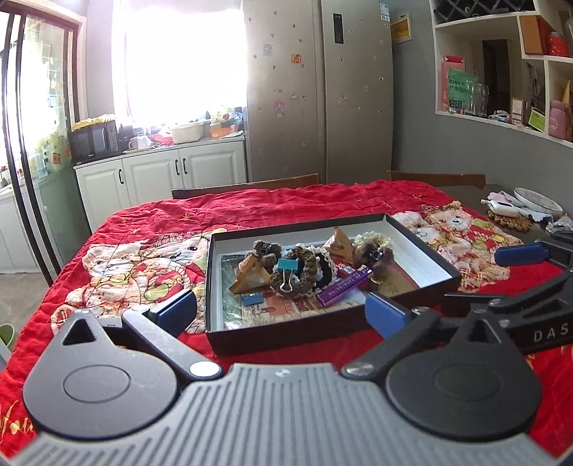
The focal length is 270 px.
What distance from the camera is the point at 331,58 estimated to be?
1280 millimetres

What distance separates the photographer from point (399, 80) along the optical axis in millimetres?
1415

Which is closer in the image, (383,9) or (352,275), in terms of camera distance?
(352,275)

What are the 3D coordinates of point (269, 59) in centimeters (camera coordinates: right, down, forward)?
(-7.6, -90.6, 123.0)

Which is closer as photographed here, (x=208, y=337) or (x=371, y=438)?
(x=371, y=438)

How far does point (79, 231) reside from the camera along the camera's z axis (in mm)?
1734

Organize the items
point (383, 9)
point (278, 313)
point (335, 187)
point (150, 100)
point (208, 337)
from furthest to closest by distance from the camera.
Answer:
point (150, 100), point (383, 9), point (335, 187), point (278, 313), point (208, 337)

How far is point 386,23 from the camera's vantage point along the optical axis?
1.216m

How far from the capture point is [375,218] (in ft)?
1.551

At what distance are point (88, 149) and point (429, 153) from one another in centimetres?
230.9

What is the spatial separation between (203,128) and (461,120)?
166.9 cm

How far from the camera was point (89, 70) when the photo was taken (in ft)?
5.023

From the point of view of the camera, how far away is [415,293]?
272 millimetres

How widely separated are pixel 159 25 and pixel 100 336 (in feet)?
8.333

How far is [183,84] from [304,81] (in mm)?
1167

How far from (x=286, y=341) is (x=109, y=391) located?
232mm

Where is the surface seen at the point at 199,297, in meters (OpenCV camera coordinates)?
(-0.114, 0.094, 0.340)

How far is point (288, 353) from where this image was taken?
256 mm

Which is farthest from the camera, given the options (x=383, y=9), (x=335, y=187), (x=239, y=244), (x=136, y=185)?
(x=136, y=185)

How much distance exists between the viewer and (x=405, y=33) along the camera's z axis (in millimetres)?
1210

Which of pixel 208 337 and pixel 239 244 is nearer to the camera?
pixel 208 337

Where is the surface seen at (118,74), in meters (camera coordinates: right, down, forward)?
(-1.391, -1.284, 1.641)

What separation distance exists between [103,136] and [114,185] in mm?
375
